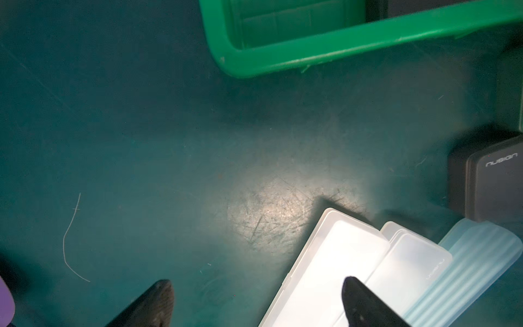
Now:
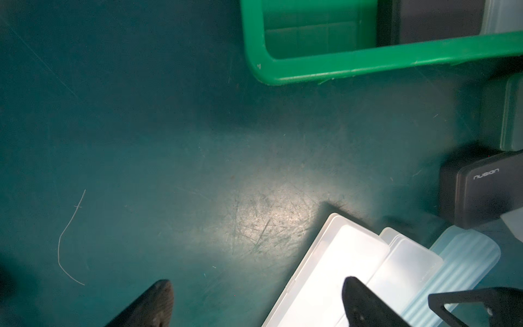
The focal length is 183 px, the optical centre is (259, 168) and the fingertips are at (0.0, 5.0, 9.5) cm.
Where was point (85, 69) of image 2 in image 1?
[68, 76]
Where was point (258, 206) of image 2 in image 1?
[249, 203]
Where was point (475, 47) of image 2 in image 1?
[479, 13]
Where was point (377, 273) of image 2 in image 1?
[377, 271]
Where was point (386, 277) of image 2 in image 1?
[387, 274]
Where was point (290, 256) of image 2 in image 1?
[285, 253]
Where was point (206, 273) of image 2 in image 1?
[202, 270]
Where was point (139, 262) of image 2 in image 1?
[138, 261]
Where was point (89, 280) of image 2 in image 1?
[95, 277]
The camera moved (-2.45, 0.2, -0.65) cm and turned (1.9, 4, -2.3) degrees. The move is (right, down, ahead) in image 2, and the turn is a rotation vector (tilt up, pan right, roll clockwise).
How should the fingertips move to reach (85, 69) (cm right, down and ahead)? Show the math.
Match in image 1: (68, 76)
Lens distortion: small
Corrected for the turn = (68, 76) rotated by (-1.9, -4, 2.3) degrees = (47, 68)
Disparity in x = 47 - 85 = -38 px
Pixels from centre = 47 - 259 = -212 px
Depth = (focal length * move right - pixels from centre * move ahead) / disparity = (183 * (-2.45) - (-212) * (-0.65)) / (-38) = (-448.35 - 137.8) / (-38) = -586.15 / (-38) = 15.4 cm
Right of the camera: about -14.6 cm
Down from the camera: about -7.8 cm
From the fingertips = (right, down, depth) - fingertips = (-14.6, -7.8, 15.4) - (0.0, 5.0, 9.5) = (-14.6, -12.8, 5.9) cm
Between the fingers? no
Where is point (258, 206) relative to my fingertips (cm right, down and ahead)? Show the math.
Match in image 1: (249, 203)
Lens distortion: small
Corrected for the turn = (249, 203) rotated by (-1.9, -4, 2.3) degrees = (234, 209)
Disparity in x = 234 - 258 = -24 px
Pixels from centre = 234 - 259 = -25 px
Depth = (focal length * move right - pixels from centre * move ahead) / disparity = (183 * (-2.45) - (-25) * (-0.65)) / (-24) = (-448.35 - 16.25) / (-24) = -464.6 / (-24) = 19.4 cm
Right of the camera: about 0.0 cm
Down from the camera: about 3.7 cm
From the fingertips = (right, down, depth) - fingertips = (0.0, 3.7, 19.4) - (0.0, 5.0, 9.5) = (0.0, -1.3, 9.9) cm
Between the fingers? no
